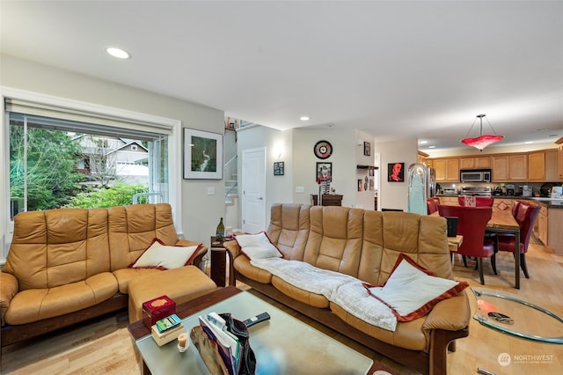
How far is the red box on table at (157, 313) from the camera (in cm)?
146.9
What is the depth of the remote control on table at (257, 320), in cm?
152.5
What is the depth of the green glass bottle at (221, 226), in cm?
308.0
